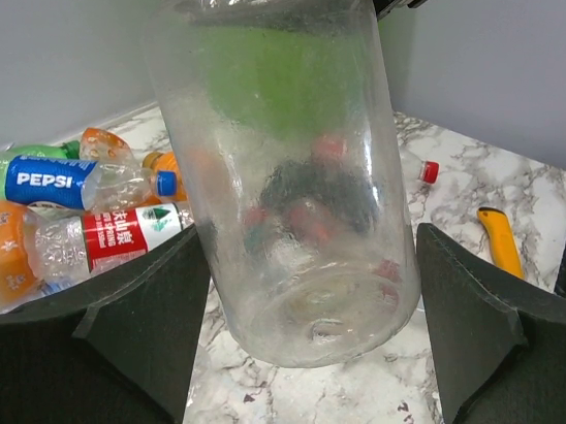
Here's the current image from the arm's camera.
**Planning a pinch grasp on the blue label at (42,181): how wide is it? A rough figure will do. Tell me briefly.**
50 mm, roughly.

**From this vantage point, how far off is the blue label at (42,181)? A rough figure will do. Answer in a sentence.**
It's about 433 mm away.

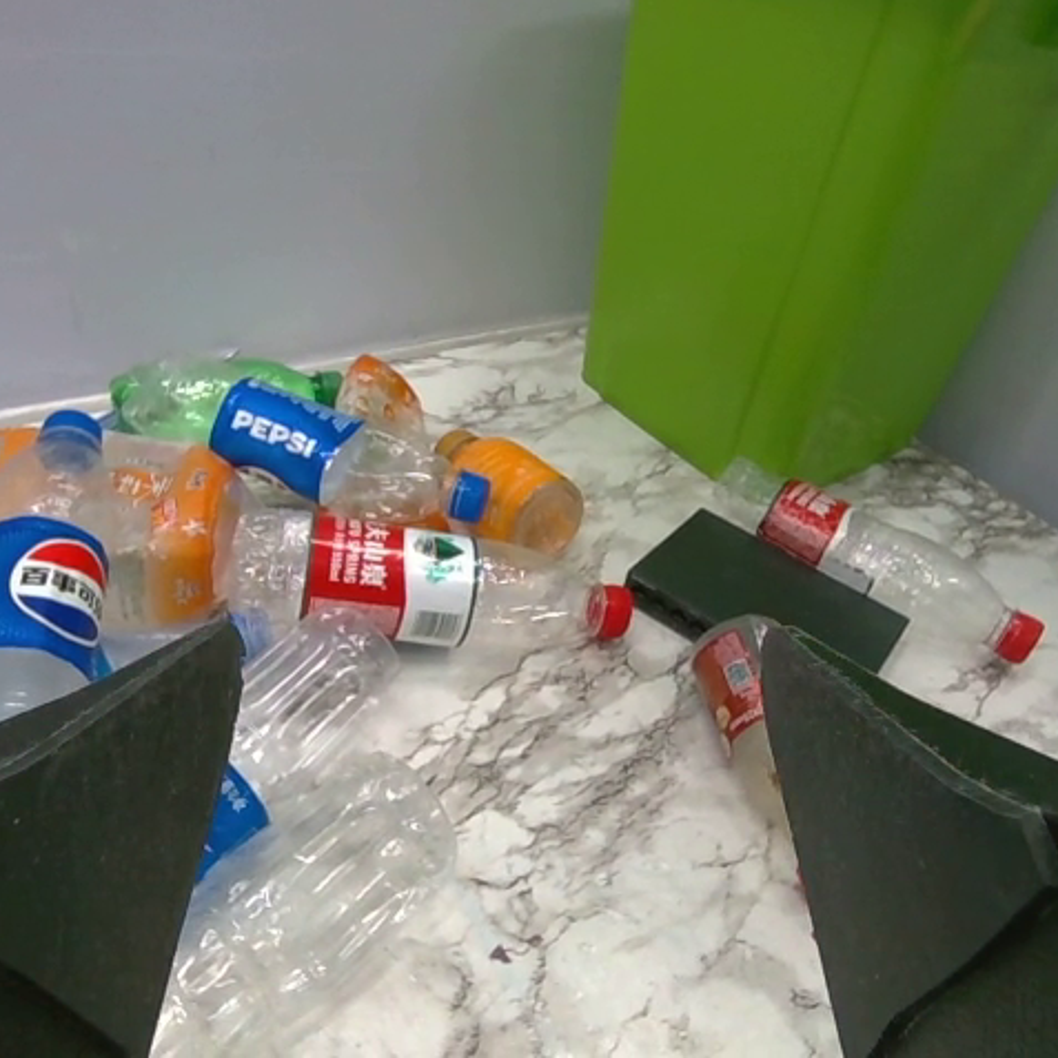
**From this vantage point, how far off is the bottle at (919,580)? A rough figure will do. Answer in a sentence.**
It's about 565 mm away.

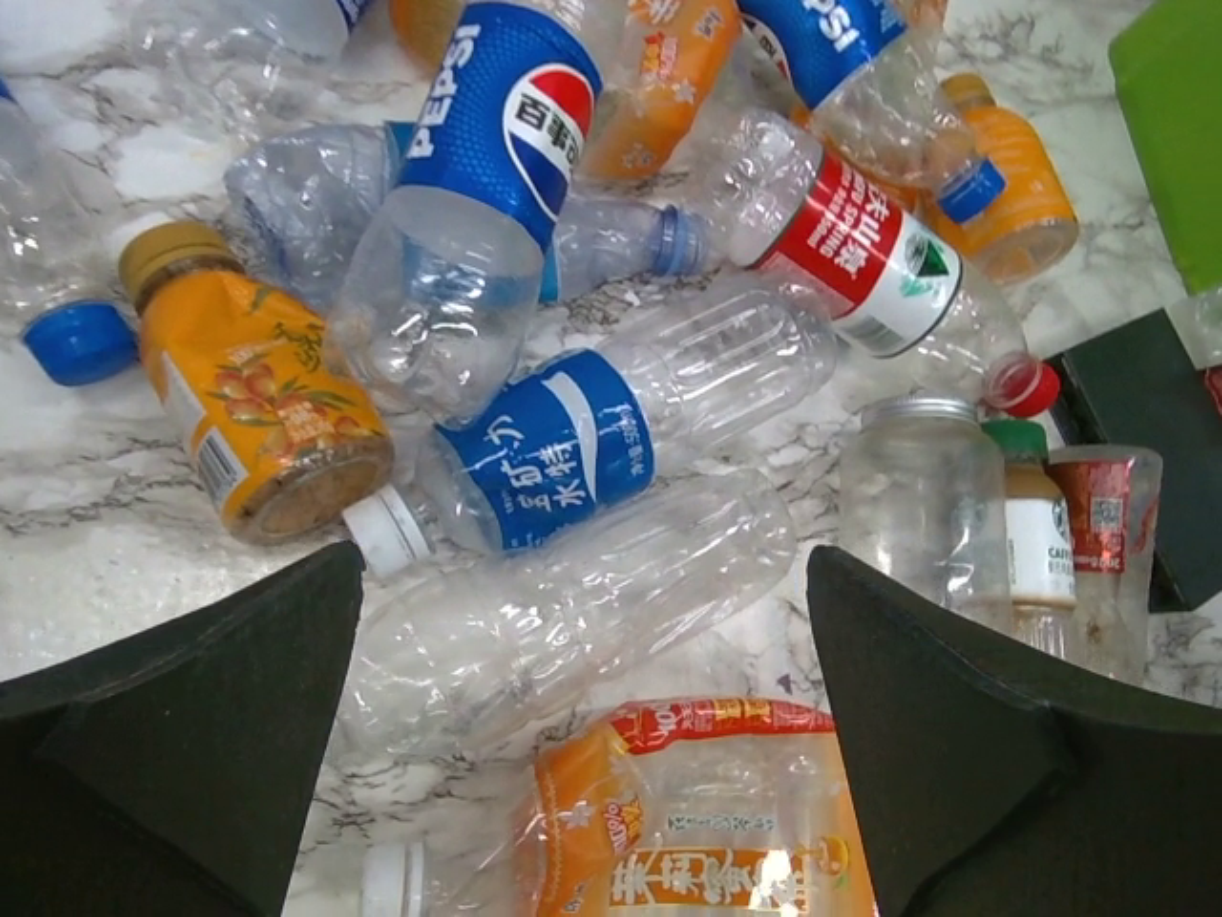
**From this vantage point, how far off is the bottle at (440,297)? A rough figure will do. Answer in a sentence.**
It's about 245 mm away.

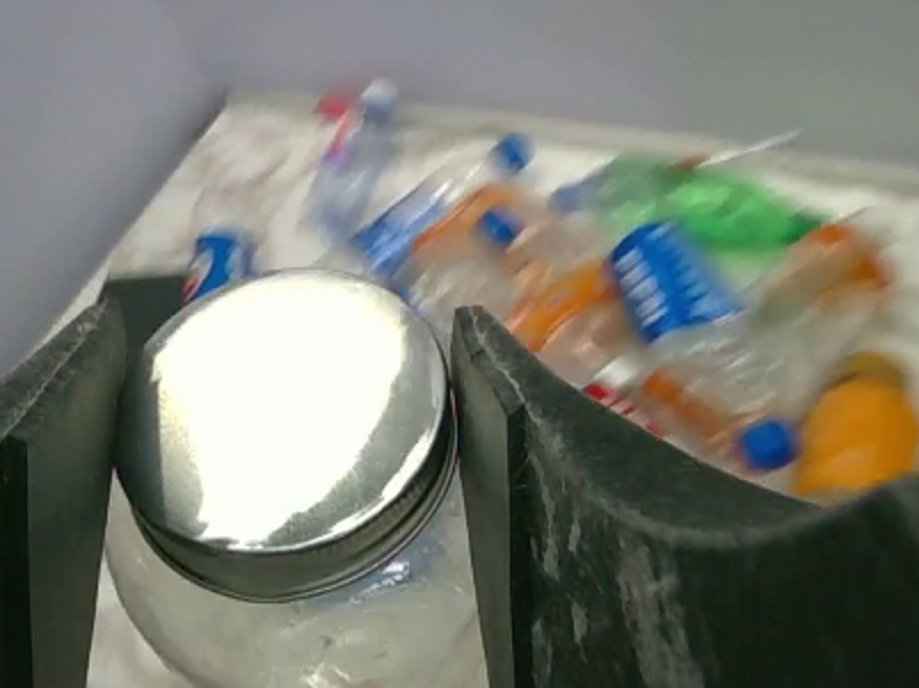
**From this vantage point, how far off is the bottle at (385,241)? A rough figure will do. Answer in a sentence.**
It's about 720 mm away.

